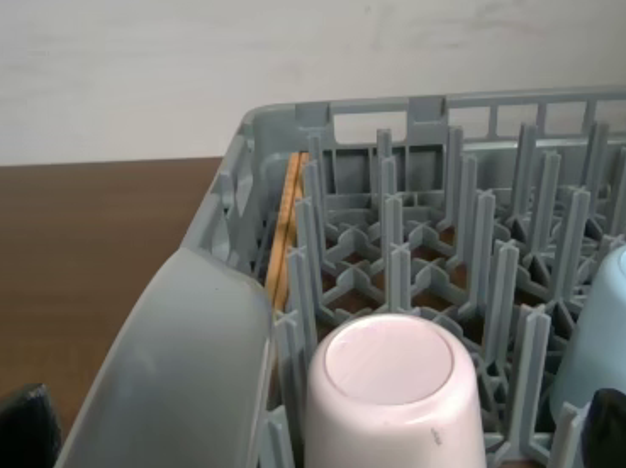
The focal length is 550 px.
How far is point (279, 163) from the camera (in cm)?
48.7
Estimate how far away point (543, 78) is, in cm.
58.4
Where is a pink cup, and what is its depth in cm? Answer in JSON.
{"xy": [396, 441], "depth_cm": 17.2}
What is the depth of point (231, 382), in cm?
8.8
